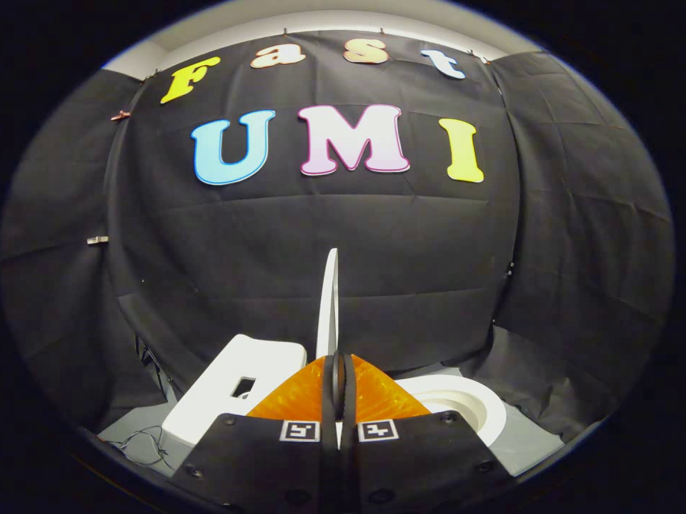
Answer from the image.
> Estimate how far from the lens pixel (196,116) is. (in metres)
0.605
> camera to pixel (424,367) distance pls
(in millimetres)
967
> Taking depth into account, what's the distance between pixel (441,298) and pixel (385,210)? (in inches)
16.0
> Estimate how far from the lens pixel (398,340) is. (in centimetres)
79.4
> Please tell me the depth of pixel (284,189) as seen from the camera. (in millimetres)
663
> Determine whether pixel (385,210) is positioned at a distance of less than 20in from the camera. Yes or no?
no
